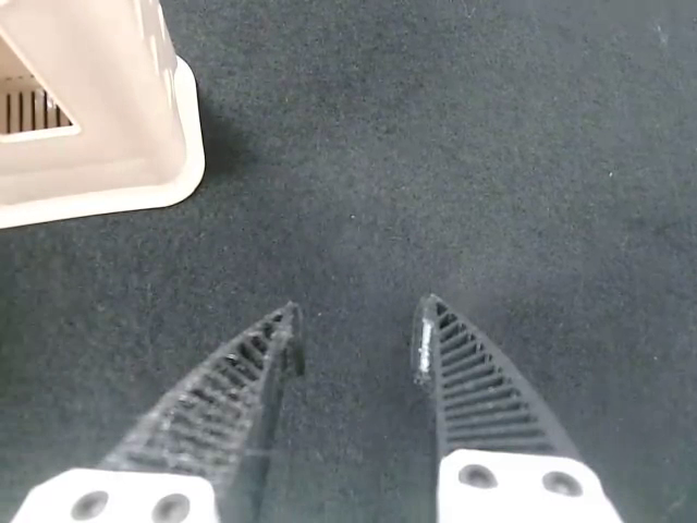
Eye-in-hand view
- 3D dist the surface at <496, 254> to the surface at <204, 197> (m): 0.114
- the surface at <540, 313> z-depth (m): 0.186
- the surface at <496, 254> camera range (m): 0.192
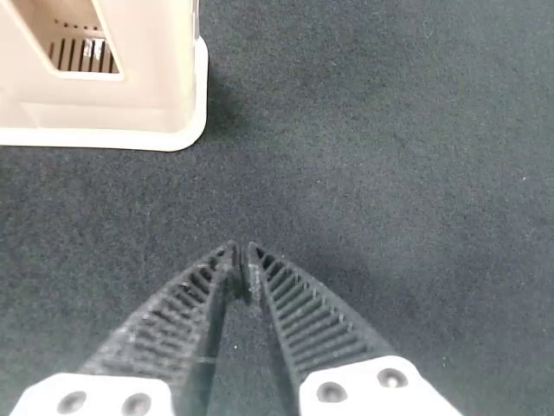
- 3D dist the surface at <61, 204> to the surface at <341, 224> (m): 0.123
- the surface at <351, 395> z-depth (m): 0.076
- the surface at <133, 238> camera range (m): 0.169
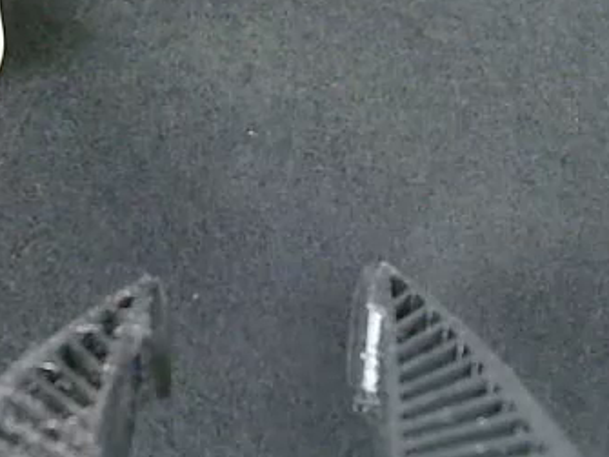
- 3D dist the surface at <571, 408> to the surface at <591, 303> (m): 0.024
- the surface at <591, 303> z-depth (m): 0.193
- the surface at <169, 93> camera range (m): 0.190
